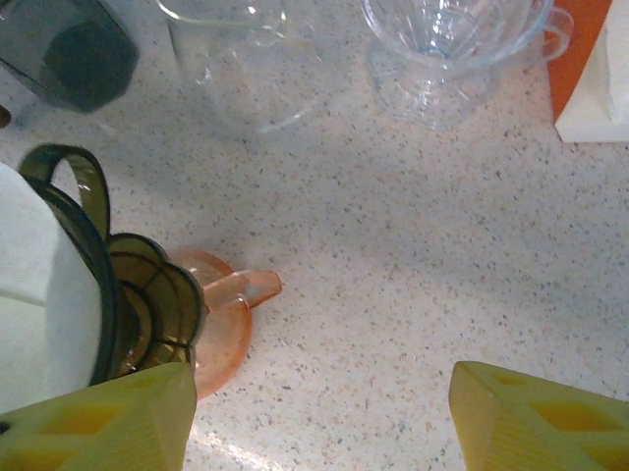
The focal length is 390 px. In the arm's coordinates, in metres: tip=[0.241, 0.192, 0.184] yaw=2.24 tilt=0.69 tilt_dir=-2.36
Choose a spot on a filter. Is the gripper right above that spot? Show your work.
Filter: pixel (40, 294)
Where the gripper would land: (345, 348)
Gap right in the image ~ -0.072 m
Gap up in the image ~ 0.021 m
Image right, in the arm's axes = (cos(yaw), sin(yaw)) = (cos(2.24), sin(2.24)) = (-0.620, 0.784)
Image up, in the arm's axes = (-sin(yaw), cos(yaw)) = (-0.784, -0.620)
Move = gap right * image right + gap up * image up = -0.072 * (-0.620, 0.784) + 0.021 * (-0.784, -0.620) = (0.028, -0.069) m
Target = tip + move = (0.241, 0.192) + (0.028, -0.069) = (0.269, 0.123) m
Length of the move = sqrt(0.028**2 + (-0.069)**2) = 0.074 m
Lined up (within 0.02 m)? 0.074 >= 0.02, so no
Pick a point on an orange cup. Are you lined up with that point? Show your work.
Orange cup: pixel (221, 335)
Where the gripper would land: (345, 348)
Gap right in the image ~ -0.082 m
Gap up in the image ~ 0.009 m
Image right, in the arm's axes = (cos(yaw), sin(yaw)) = (cos(2.24), sin(2.24)) = (-0.620, 0.784)
Image up, in the arm's axes = (-sin(yaw), cos(yaw)) = (-0.784, -0.620)
Move = gap right * image right + gap up * image up = -0.082 * (-0.620, 0.784) + 0.009 * (-0.784, -0.620) = (0.044, -0.070) m
Target = tip + move = (0.241, 0.192) + (0.044, -0.070) = (0.285, 0.122) m
Length of the move = sqrt(0.044**2 + (-0.070)**2) = 0.083 m
Lined up (within 0.02 m)? 0.083 >= 0.02, so no
